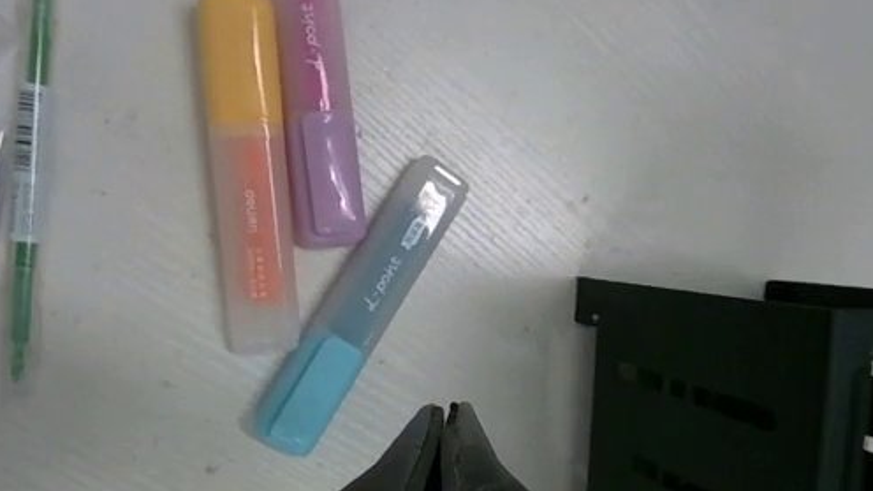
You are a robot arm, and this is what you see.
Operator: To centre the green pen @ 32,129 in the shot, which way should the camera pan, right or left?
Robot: Left.
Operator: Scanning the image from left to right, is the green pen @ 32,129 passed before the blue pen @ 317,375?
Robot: Yes.
